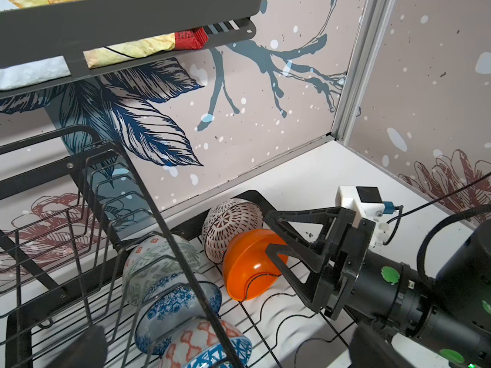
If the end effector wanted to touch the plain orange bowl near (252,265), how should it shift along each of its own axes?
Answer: right by 0.046 metres / down by 0.179 metres / forward by 0.237 metres
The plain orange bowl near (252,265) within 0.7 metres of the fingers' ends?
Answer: yes
